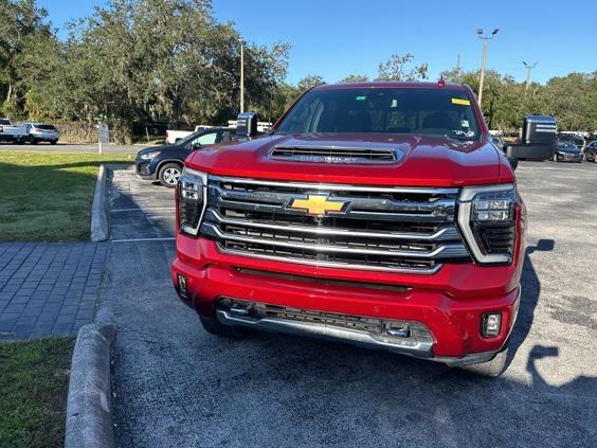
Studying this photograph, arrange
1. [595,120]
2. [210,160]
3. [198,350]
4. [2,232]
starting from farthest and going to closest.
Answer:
[595,120], [2,232], [198,350], [210,160]

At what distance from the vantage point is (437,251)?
8.67ft

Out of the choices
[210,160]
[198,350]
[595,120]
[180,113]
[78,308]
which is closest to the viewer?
[210,160]

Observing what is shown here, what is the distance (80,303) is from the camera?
4.71 metres

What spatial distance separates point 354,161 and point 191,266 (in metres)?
1.26

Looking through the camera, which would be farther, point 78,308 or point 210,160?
point 78,308

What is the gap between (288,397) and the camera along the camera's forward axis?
10.6ft

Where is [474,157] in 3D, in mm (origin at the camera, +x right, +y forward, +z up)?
(1044, 2931, 395)

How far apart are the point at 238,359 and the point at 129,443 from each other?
1142 millimetres

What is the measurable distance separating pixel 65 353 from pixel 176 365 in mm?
783

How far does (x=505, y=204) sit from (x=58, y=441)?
8.73ft

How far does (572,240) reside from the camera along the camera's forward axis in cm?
806

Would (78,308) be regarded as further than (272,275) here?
Yes

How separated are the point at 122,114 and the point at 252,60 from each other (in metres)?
12.8

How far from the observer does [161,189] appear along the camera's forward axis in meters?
13.6

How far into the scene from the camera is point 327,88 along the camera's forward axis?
499 centimetres

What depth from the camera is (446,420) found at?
2.98 metres

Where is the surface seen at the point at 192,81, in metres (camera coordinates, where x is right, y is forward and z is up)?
(-8.22, 38.54, 11.03)

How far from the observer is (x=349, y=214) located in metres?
2.73

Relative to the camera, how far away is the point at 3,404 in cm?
287

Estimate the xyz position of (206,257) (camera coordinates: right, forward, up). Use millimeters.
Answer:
(-575, 3119, -213)

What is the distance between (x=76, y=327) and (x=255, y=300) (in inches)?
79.4

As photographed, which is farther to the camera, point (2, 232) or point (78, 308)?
point (2, 232)
